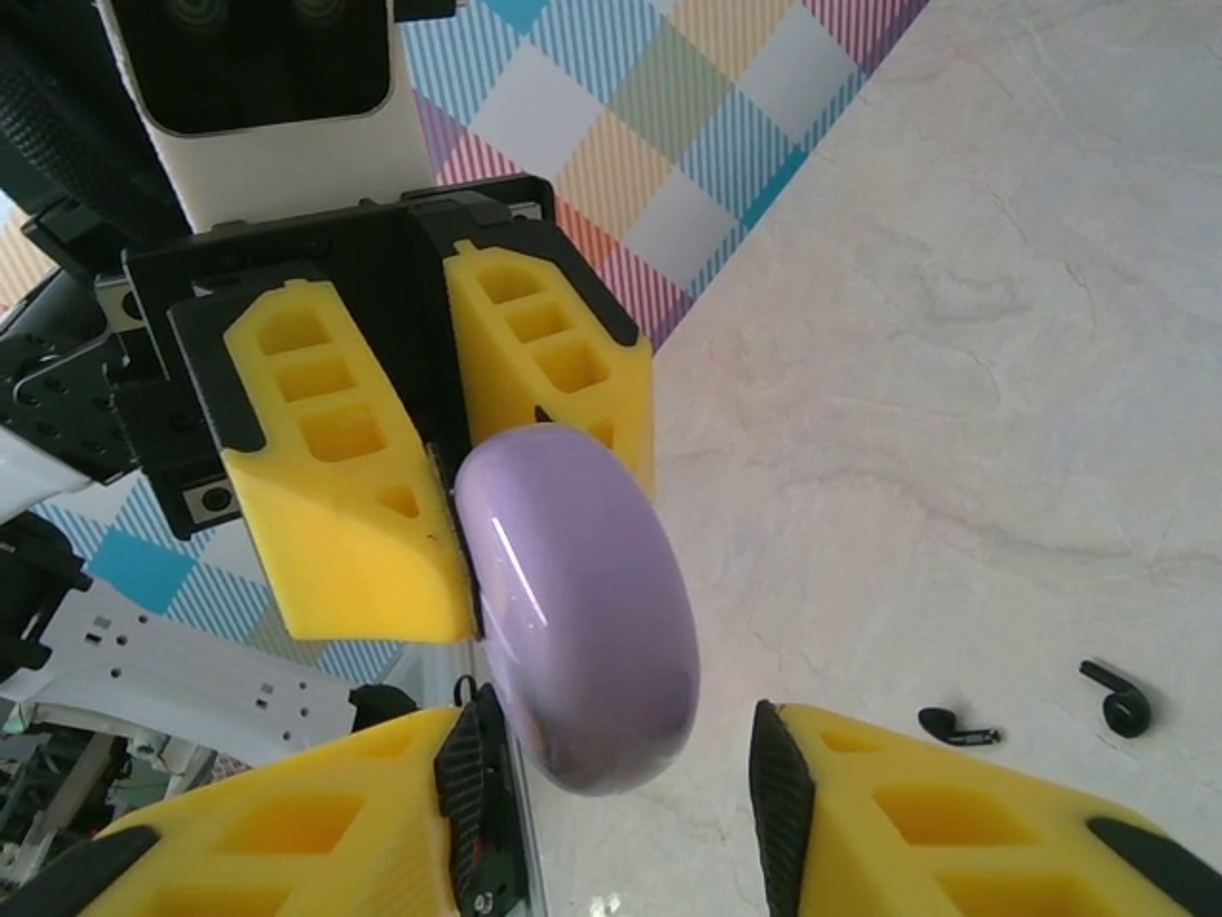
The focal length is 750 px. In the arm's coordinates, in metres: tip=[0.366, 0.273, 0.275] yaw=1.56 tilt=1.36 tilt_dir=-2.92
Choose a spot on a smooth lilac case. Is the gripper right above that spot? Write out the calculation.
Smooth lilac case: at (592, 650)
Where the gripper would land: (613, 744)
Error right in the image: about 0.009 m (measured parallel to the ground, though from here the point appears left of the landing spot)
Error up in the image: about 0.004 m
Image right, in the arm's axes = (cos(yaw), sin(yaw)) = (cos(1.56), sin(1.56)) = (0.011, 1.000)
Image up, in the arm's axes = (-sin(yaw), cos(yaw)) = (-1.000, 0.011)
Move = error right * image right + error up * image up = 0.009 * (0.011, 1.000) + 0.004 * (-1.000, 0.011) = (-0.004, 0.009) m
New position = tip + move = (0.366, 0.273) + (-0.004, 0.009) = (0.362, 0.282) m
Length of the move = sqrt((-0.004)^2 + 0.009^2) = 0.010 m
Lined up (within 0.02 m)? 0.010 < 0.02, so yes
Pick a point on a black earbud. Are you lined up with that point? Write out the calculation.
Black earbud: at (1127, 707)
Where the gripper would land: (613, 744)
Error right in the image: about 0.003 m
Error up in the image: about 0.090 m
Image right, in the arm's axes = (cos(yaw), sin(yaw)) = (cos(1.56), sin(1.56)) = (0.011, 1.000)
Image up, in the arm's axes = (-sin(yaw), cos(yaw)) = (-1.000, 0.011)
Move = error right * image right + error up * image up = 0.003 * (0.011, 1.000) + 0.090 * (-1.000, 0.011) = (-0.090, 0.004) m
New position = tip + move = (0.366, 0.273) + (-0.090, 0.004) = (0.276, 0.277) m
Length of the move = sqrt((-0.090)^2 + 0.004^2) = 0.090 m
Lined up (within 0.02 m)? 0.090 >= 0.02, so no
